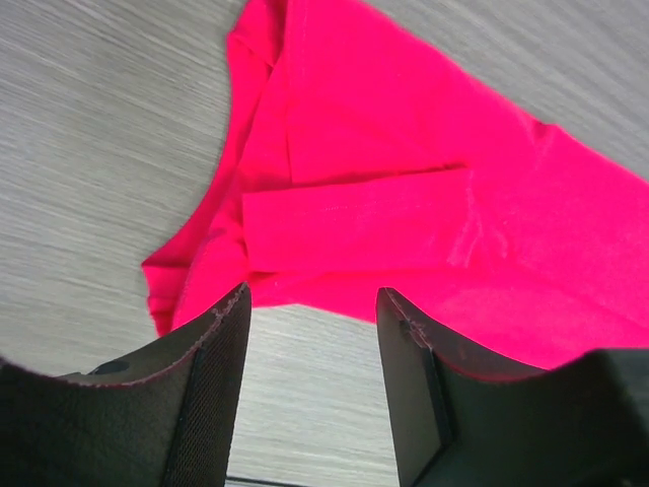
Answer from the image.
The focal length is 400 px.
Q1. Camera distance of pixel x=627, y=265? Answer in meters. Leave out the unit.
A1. 0.363

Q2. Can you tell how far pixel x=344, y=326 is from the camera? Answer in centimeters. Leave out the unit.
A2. 30.1

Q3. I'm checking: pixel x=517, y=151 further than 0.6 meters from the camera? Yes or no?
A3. no

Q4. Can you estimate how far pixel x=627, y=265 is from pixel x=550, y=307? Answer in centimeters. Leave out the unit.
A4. 9.2

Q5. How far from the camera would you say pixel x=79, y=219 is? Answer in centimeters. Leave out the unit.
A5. 23.4

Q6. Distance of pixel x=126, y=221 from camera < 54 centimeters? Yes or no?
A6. yes

